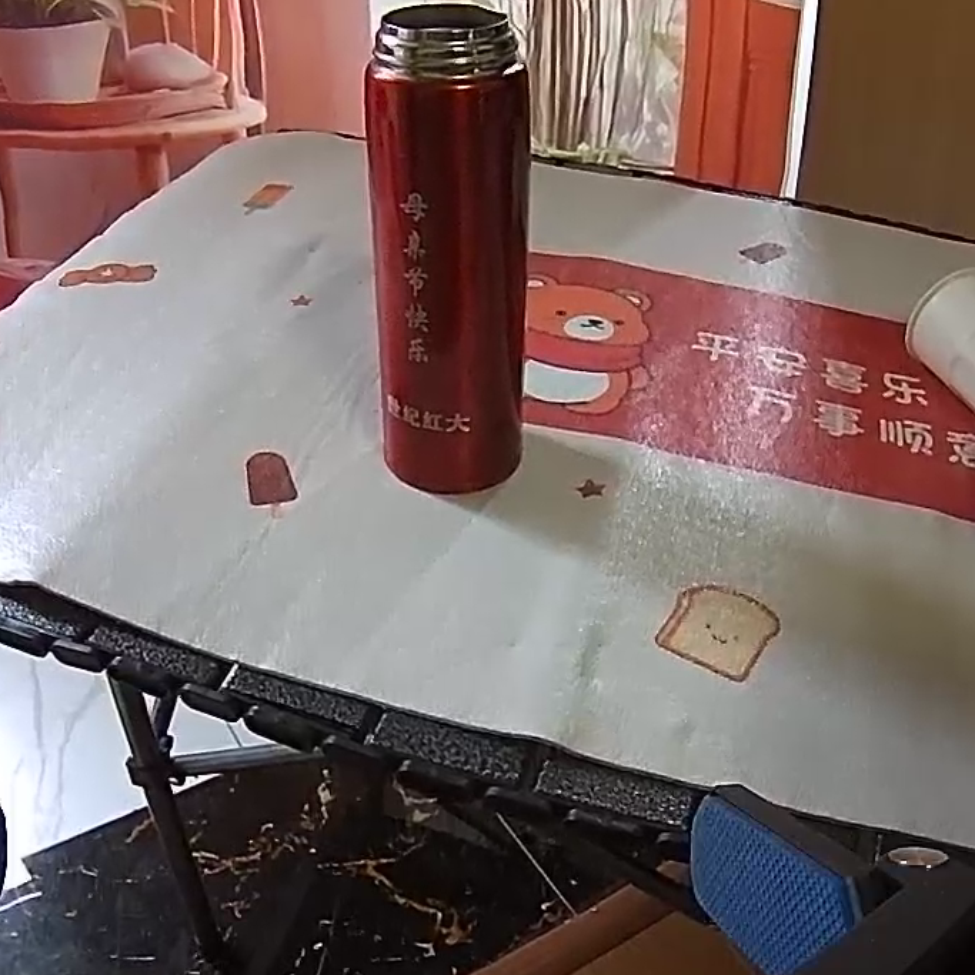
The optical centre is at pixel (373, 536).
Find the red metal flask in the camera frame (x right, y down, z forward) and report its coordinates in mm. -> [32, -164, 347]
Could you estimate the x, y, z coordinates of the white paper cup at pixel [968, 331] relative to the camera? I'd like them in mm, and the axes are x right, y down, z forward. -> [309, -106, 464]
